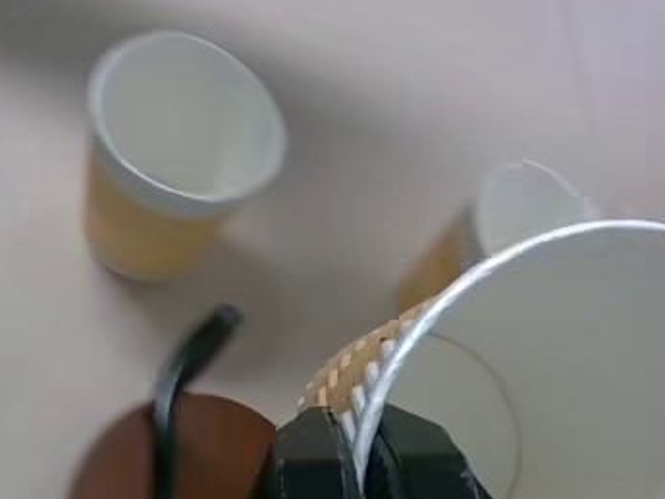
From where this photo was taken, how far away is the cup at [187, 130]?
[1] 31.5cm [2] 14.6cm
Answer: [1] 31.5cm
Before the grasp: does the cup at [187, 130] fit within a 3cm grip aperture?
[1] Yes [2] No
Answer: [2] No
